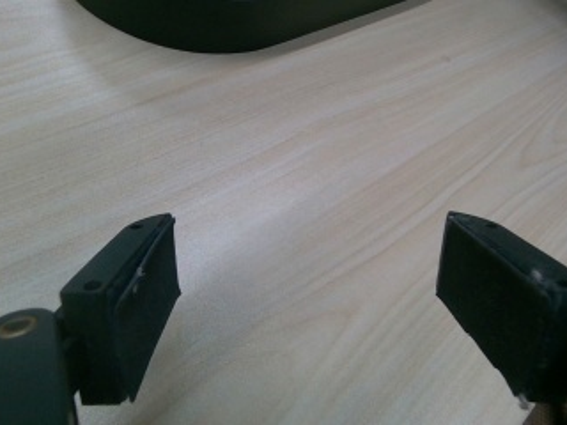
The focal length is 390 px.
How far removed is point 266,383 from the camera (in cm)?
12.7

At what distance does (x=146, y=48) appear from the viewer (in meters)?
0.179

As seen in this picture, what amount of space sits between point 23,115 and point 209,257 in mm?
92

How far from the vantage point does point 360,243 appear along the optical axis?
16.3 centimetres

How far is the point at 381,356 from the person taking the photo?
142 mm

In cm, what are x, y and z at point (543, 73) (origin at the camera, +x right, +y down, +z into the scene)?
(17.9, -9.6, 27.0)

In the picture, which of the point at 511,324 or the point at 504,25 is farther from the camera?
the point at 504,25

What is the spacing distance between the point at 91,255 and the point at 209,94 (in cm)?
9.0

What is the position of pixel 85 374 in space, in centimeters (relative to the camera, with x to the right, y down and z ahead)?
(-3.4, 2.8, 6.5)

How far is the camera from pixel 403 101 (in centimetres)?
21.3

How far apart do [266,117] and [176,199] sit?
6.1cm

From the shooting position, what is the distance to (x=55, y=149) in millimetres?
143

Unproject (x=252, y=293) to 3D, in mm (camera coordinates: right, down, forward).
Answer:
(-11, 29, 140)

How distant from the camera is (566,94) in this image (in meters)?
0.265

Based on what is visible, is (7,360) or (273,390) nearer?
(7,360)

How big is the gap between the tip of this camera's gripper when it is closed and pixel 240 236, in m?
0.042

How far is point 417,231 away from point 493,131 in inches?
3.75

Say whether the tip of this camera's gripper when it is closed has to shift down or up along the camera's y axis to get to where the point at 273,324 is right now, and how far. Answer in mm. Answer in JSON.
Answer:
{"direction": "down", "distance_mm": 32}

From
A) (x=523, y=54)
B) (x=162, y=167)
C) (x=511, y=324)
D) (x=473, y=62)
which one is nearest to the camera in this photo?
(x=511, y=324)

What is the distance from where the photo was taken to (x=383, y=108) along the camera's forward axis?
0.206m

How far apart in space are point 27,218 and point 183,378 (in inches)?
3.00

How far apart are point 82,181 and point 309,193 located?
3.54 inches

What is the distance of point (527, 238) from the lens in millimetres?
192

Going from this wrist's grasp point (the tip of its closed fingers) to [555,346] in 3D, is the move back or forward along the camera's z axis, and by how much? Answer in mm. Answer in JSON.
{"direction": "back", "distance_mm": 47}

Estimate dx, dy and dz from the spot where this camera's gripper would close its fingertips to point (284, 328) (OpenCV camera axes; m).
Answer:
(-0.006, 0.034, 0.023)

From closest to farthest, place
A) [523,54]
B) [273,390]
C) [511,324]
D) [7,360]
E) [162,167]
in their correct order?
[7,360], [511,324], [273,390], [162,167], [523,54]

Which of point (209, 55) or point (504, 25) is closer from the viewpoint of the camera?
point (209, 55)
